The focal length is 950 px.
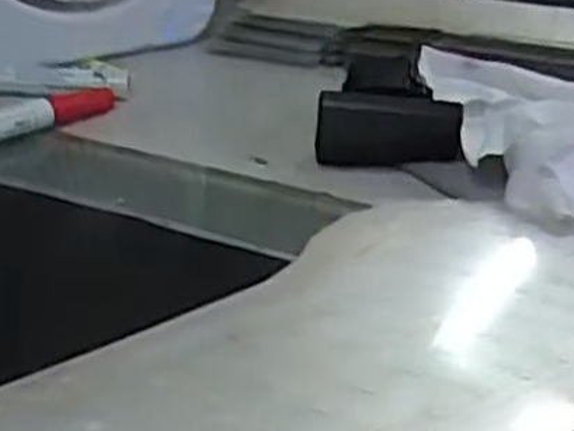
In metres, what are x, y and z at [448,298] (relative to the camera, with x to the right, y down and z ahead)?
(0.057, 0.030, 0.340)

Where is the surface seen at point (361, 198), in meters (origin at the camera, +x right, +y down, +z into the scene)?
(0.035, -0.008, 0.445)

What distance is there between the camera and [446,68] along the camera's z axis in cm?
51.0

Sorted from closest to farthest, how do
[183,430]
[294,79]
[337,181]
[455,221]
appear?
[183,430] < [455,221] < [337,181] < [294,79]

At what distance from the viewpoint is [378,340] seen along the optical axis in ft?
1.02

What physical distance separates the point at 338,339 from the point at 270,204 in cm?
13.6

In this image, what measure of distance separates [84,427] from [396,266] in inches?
5.63

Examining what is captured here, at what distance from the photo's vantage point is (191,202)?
0.44 meters

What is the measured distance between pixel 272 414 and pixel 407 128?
0.23 metres

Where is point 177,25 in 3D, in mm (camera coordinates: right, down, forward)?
(-73, -125, 627)

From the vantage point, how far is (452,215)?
0.41 meters

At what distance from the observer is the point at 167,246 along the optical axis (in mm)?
407

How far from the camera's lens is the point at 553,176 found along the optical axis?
412 millimetres

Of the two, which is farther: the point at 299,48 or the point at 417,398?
the point at 299,48

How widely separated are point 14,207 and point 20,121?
5.4 cm

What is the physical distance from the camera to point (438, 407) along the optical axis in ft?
0.92

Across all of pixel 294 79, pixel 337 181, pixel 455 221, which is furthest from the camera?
pixel 294 79

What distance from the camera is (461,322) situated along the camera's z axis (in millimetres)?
326

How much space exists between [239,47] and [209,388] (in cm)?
37.6

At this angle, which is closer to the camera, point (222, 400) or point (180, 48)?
point (222, 400)

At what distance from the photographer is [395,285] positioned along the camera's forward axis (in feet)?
1.13

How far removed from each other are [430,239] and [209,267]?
0.314ft

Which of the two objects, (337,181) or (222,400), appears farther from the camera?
(337,181)
